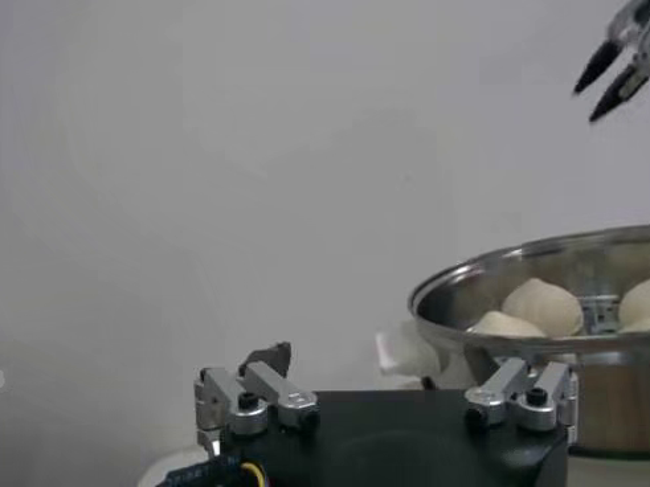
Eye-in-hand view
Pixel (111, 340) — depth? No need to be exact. about 66 centimeters
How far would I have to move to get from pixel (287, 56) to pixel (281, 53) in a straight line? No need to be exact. about 1 centimeter
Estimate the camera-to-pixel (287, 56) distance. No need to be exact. about 61 centimeters
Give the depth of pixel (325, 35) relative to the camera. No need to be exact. about 61 centimeters
